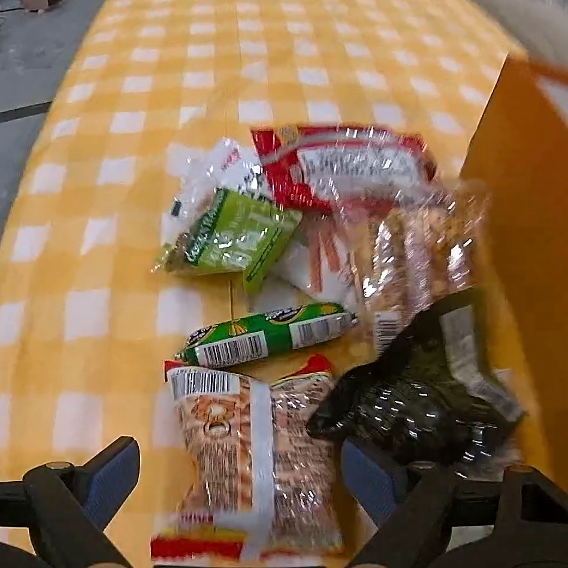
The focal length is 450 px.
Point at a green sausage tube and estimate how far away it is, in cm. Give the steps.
Pixel: (268, 334)
Edge pixels: (177, 357), (349, 313)
Size in the image = √((349 - 177)² + (357 - 313)²) = 178 px
Actual size ≈ 8.5 cm
Distance from the camera = focal length × actual size / size in the image = 450 × 8.5 / 178 = 21.5 cm
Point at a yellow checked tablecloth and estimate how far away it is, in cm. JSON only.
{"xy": [178, 88], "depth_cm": 34.0}
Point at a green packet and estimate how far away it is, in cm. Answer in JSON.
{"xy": [232, 238], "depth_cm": 21.9}
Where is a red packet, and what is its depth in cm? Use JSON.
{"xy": [334, 166], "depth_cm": 22.1}
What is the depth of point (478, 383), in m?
0.175
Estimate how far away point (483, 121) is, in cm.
23.2
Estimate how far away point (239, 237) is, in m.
0.218
